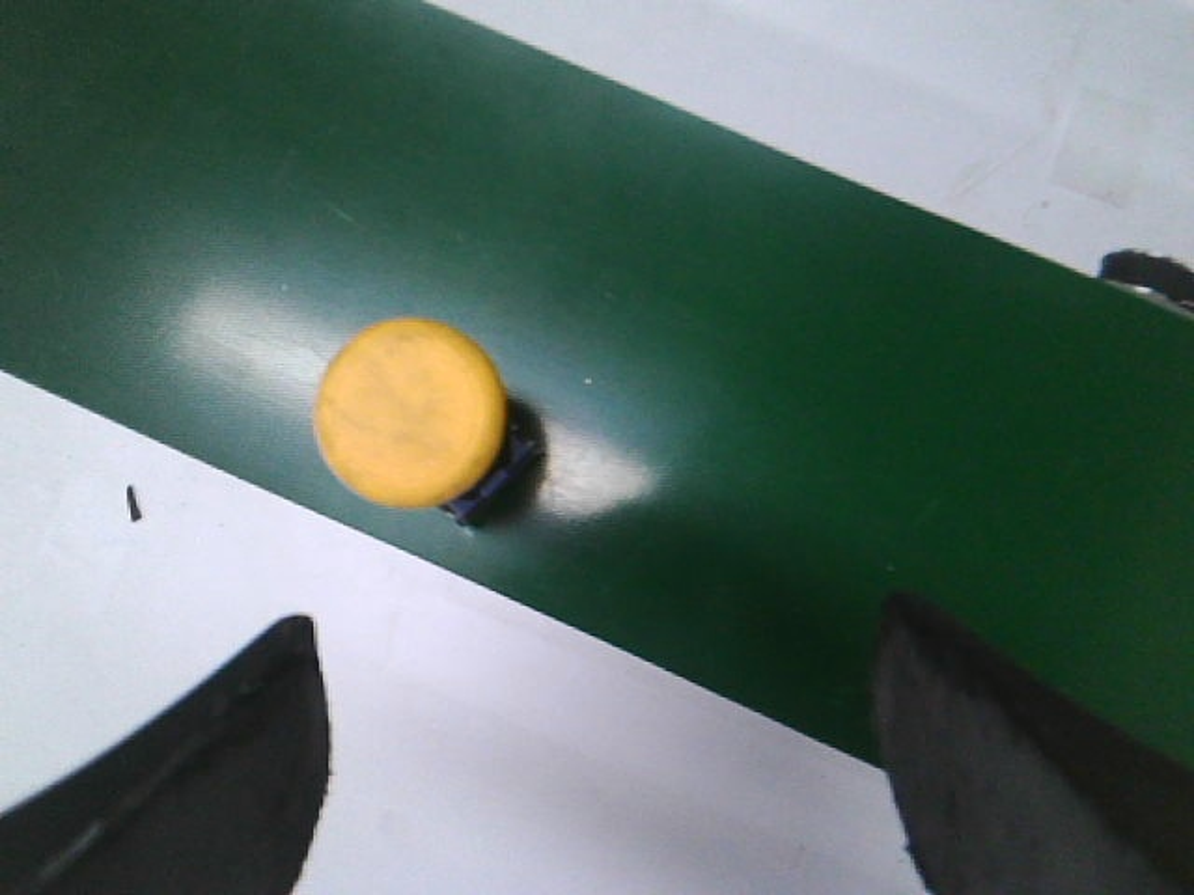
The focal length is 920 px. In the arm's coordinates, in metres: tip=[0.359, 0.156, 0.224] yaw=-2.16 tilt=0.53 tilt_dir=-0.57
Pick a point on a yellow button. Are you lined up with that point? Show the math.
Yellow button: at (413, 396)
Where the gripper would land: (617, 628)
Offset right in the image ≈ -0.037 m
Offset up in the image ≈ 0.048 m
Image right, in the arm's axes = (cos(yaw), sin(yaw)) = (cos(-2.16), sin(-2.16)) = (-0.556, -0.831)
Image up, in the arm's axes = (-sin(yaw), cos(yaw)) = (0.831, -0.556)
Move = offset right · image right + offset up · image up = -0.037 · (-0.556, -0.831) + 0.048 · (0.831, -0.556) = (0.060, 0.004) m
Target = tip + move = (0.359, 0.156) + (0.060, 0.004) = (0.419, 0.160) m
Distance to move = √(0.060² + 0.004²) = 0.060 m
Lined up (within 0.02 m)? 0.060 ≥ 0.02, so no
